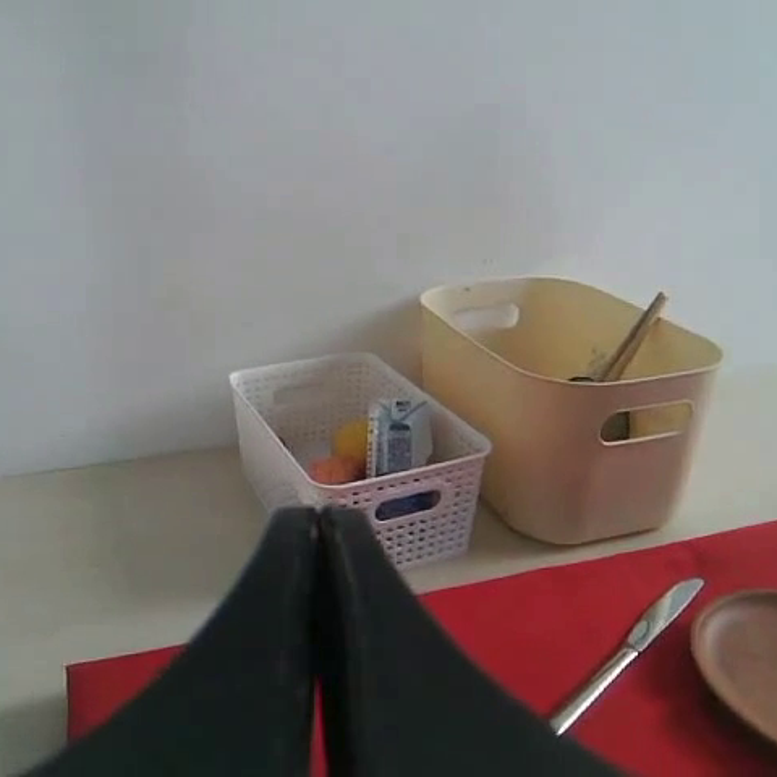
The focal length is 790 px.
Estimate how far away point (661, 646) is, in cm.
51.1
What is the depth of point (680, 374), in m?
0.565
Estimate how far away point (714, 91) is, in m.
0.763
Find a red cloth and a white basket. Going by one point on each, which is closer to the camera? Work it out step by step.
Red cloth: at (539, 627), depth ≈ 51.8 cm
White basket: at (298, 400), depth ≈ 74.0 cm
Compare the depths: 51.8 < 74.0
Closer to the camera: red cloth
